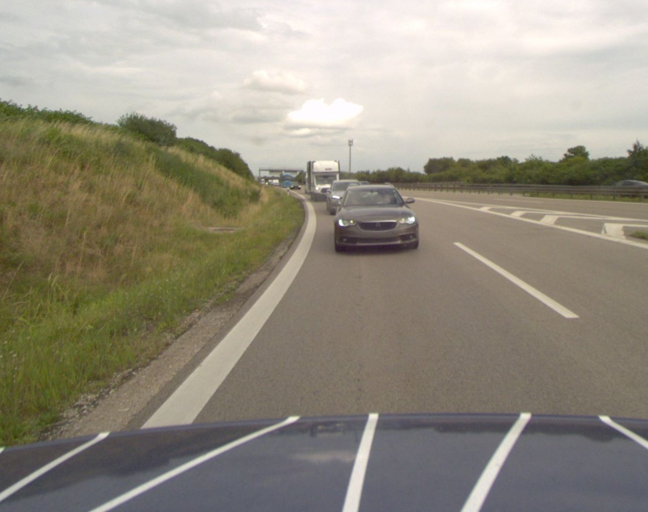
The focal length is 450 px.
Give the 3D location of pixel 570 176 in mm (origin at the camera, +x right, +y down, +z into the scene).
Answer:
(32282, -10243, 54325)

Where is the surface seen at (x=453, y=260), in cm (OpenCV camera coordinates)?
(273, 8, 912)

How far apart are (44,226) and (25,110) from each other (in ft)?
83.8

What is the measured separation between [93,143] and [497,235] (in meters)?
16.5

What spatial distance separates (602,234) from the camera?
11409mm

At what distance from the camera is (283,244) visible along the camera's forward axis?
12968 mm

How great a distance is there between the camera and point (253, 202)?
3430 centimetres

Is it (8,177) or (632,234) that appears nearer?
(632,234)

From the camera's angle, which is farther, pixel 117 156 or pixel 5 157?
pixel 117 156

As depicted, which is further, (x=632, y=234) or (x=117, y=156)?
(x=117, y=156)

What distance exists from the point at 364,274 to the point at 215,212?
1565 cm

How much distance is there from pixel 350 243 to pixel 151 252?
19.9 feet

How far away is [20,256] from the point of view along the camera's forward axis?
9064 mm

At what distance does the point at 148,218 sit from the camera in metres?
14.5

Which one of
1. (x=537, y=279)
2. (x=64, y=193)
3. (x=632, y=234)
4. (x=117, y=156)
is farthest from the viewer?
(x=117, y=156)

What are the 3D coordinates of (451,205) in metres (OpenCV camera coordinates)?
(7.48, -2.90, 25.06)

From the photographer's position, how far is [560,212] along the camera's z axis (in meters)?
18.4

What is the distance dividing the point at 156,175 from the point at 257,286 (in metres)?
15.1

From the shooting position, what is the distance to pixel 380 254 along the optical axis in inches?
397

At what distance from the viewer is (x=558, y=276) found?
724 centimetres

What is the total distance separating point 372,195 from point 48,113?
31646 mm

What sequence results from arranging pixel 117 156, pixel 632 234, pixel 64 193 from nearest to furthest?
1. pixel 632 234
2. pixel 64 193
3. pixel 117 156

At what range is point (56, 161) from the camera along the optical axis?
1465cm
